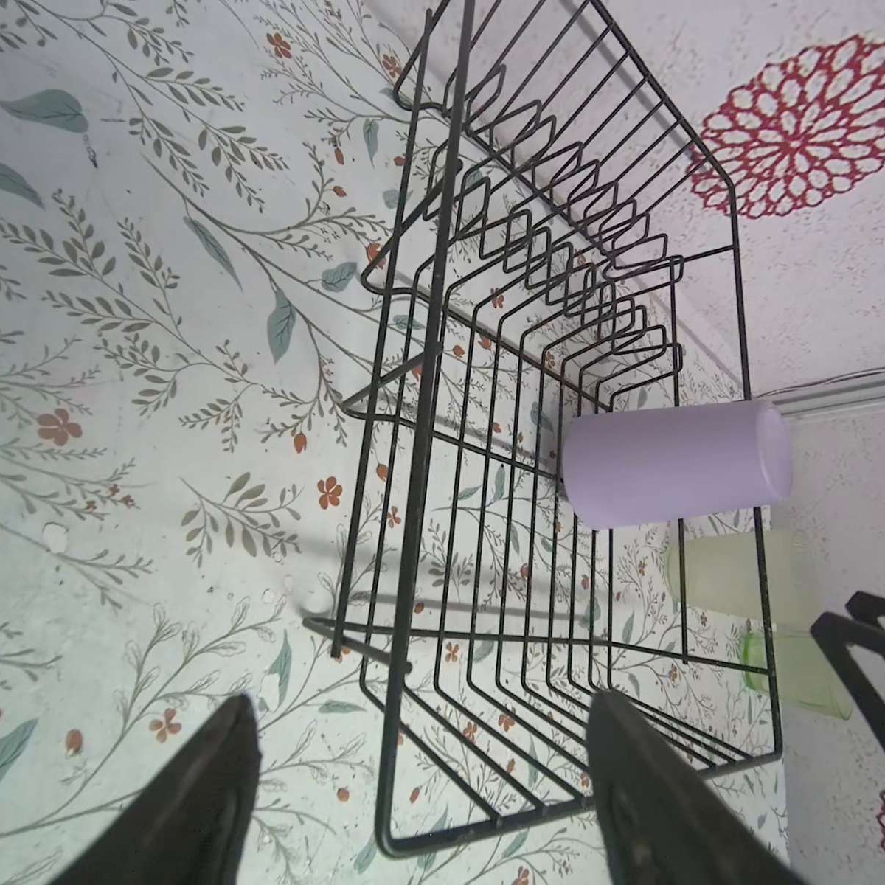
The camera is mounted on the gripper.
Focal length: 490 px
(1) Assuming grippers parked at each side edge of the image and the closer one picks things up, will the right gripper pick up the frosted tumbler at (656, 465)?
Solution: yes
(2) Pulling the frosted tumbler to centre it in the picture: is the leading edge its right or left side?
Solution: left
